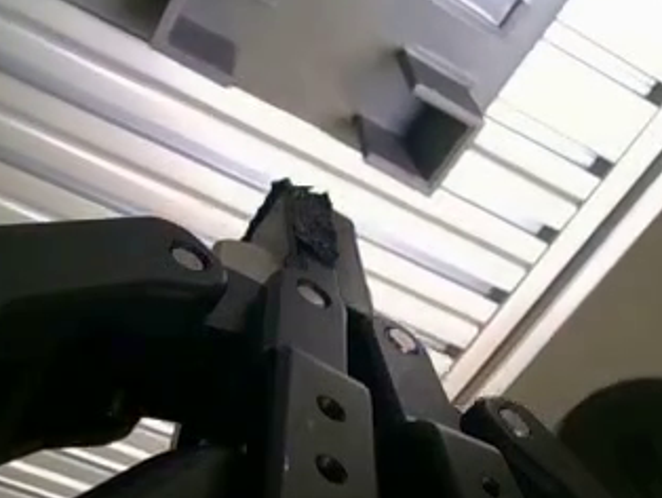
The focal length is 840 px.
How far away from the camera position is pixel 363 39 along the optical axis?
340 mm

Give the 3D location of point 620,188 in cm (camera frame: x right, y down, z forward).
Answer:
(13.4, -2.8, 39.6)

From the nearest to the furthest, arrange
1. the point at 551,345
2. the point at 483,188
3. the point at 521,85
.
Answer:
1. the point at 521,85
2. the point at 483,188
3. the point at 551,345

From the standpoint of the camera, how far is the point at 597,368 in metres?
1.520

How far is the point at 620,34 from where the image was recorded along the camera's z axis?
355 mm

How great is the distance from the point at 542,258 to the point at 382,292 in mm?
79

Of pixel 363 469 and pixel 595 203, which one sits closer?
pixel 363 469

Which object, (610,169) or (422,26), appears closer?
(422,26)

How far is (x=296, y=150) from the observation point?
371mm

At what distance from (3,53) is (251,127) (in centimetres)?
10.7

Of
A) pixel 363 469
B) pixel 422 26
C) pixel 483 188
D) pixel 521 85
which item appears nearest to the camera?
pixel 363 469

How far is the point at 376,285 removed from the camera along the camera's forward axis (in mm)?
413

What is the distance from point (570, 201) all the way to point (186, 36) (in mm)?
195

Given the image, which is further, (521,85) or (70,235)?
(521,85)

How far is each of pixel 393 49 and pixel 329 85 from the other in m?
0.029

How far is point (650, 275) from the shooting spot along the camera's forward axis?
1.423 meters

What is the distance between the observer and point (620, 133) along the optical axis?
0.379 metres

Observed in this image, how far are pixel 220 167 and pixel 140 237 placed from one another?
270mm

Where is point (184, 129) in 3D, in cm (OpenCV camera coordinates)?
(-6.4, -5.2, 36.1)

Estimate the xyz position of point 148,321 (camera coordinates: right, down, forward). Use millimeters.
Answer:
(-22, 9, 101)

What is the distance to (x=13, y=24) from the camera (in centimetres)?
33.1

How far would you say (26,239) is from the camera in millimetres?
93
